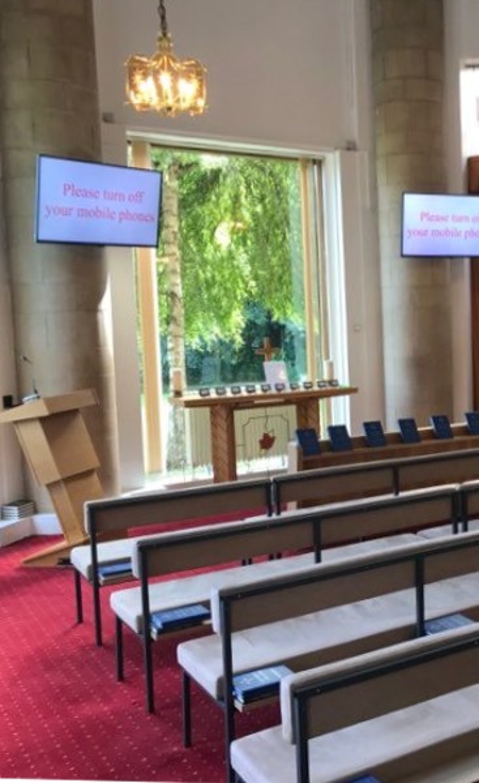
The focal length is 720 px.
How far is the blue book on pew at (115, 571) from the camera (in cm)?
314.3
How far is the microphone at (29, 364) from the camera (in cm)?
526.0
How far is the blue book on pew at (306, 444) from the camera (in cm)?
452.7
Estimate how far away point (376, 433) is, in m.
4.789
